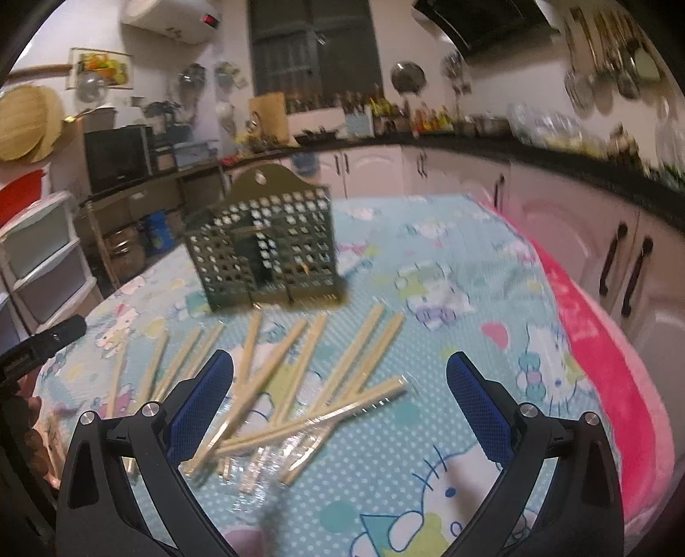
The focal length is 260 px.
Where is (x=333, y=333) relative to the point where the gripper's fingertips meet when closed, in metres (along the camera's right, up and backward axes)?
(-0.008, -0.015, -0.127)

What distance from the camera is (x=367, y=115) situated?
1910mm

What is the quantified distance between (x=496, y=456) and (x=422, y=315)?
0.683ft

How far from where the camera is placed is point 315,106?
1.93 m

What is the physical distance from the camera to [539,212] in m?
0.43

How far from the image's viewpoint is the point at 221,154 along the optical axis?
5.783 ft

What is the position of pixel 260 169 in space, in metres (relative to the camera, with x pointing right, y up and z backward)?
(-0.102, 0.142, -0.301)

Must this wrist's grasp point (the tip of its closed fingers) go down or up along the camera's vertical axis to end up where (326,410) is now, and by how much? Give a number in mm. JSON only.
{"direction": "down", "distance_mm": 57}

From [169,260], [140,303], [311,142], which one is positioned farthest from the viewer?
[311,142]

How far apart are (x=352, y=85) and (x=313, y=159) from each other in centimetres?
99.8

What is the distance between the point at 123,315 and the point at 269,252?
298 millimetres

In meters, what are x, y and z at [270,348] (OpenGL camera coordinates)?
(-0.068, -0.066, -0.244)

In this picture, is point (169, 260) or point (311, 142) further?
point (311, 142)

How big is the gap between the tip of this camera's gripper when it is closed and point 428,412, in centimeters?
9.2

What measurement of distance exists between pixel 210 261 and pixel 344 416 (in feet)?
0.76

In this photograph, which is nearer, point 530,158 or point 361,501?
point 361,501

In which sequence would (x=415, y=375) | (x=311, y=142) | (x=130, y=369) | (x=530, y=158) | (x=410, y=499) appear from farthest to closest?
(x=311, y=142) → (x=530, y=158) → (x=130, y=369) → (x=415, y=375) → (x=410, y=499)

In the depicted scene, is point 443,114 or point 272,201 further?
point 443,114

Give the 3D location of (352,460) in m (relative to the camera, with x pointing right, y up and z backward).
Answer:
(0.008, -0.115, -0.141)

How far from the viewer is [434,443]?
0.14 m

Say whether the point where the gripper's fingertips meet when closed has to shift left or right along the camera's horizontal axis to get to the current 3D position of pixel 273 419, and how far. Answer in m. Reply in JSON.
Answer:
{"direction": "left", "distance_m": 0.052}

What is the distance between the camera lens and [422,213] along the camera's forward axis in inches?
22.38

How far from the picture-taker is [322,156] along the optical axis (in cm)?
160.4

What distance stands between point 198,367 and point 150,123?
1.46m

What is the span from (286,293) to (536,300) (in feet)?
0.98

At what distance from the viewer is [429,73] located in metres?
1.65

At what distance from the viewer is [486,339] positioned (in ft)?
0.70
